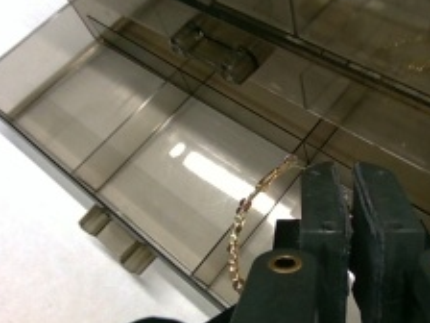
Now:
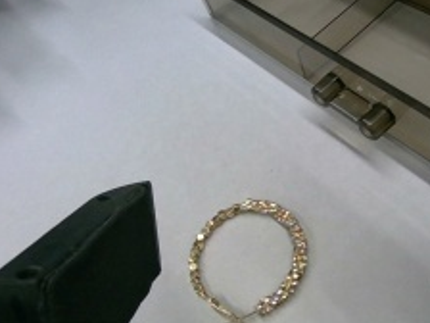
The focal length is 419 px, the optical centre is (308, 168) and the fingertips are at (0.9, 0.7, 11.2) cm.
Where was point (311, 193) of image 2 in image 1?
out of view
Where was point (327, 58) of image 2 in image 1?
[85, 194]
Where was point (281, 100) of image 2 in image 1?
[67, 219]
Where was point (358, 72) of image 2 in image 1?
[113, 213]
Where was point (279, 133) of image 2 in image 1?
[62, 259]
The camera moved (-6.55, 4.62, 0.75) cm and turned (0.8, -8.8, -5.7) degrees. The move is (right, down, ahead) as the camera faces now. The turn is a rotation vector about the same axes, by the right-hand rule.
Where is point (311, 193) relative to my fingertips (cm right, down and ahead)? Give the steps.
In image 1: out of view, so can't triangulate
Depth: about 16.0 cm
Right of the camera = (x - centre x) * depth / focal length = (311 - 308) * 16.0 / 419 = 0.1 cm
Down from the camera = (y - centre y) * depth / focal length = (193 - 168) * 16.0 / 419 = 1.0 cm
Offset = (right, down, depth) - fingertips = (0.1, 1.0, 16.0) - (0.9, 0.7, 11.2) = (-0.8, 0.3, 4.8) cm
Between the fingers? no
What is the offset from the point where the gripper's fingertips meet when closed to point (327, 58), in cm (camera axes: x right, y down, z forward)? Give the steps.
In image 1: (85, 194)
Lens distortion: small
Without the rotation = (85, 194) rotated by (-0.8, 8.8, 5.7) degrees = (160, 180)
Parallax in x = 160 - 327 = -167 px
Pixels from centre = 160 - 308 = -148 px
Depth = (focal length * move right - pixels from centre * move ahead) / parallax = (419 * (-6.55) - (-148) * 0.75) / (-167) = (-2744.45 - (-111)) / (-167) = -2633.45 / (-167) = 15.8 cm
Right of the camera = (x - centre x) * depth / focal length = (327 - 308) * 15.8 / 419 = 0.7 cm
Down from the camera = (y - centre y) * depth / focal length = (58 - 168) * 15.8 / 419 = -4.1 cm
Offset = (right, down, depth) - fingertips = (0.7, -4.1, 15.8) - (0.9, 0.7, 11.2) = (-0.2, -4.8, 4.6) cm
Between the fingers? no
